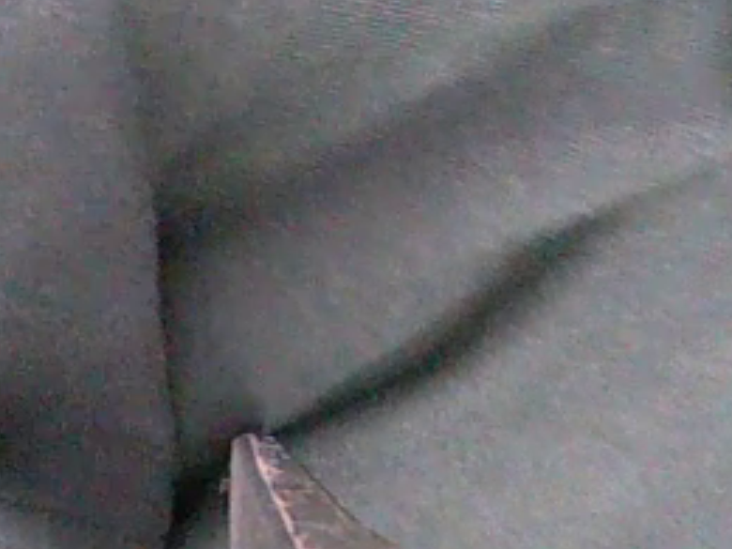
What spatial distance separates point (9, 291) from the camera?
129 mm

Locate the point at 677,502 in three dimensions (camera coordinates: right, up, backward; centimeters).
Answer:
(4.3, -3.2, -16.6)

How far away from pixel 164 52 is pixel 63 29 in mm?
12

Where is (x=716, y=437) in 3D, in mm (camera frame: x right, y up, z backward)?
(46, -22, -161)

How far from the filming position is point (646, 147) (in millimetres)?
137

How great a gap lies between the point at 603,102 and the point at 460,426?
0.05 meters

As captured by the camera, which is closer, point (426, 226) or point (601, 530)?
point (426, 226)

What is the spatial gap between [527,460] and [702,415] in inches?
0.91

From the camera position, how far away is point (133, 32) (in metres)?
0.12

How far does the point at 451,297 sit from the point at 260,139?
0.03 m

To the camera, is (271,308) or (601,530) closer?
(271,308)

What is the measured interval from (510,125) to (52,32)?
5.3cm

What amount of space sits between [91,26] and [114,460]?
57mm

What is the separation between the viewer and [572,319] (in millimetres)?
148

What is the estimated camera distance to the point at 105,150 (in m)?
0.12

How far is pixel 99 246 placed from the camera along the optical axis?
129mm

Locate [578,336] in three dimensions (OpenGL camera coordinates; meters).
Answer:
(0.026, -0.008, -0.150)

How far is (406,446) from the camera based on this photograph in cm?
15.5

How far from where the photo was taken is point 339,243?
13.8cm

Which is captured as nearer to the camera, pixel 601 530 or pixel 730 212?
pixel 730 212

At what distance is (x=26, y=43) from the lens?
0.12 m
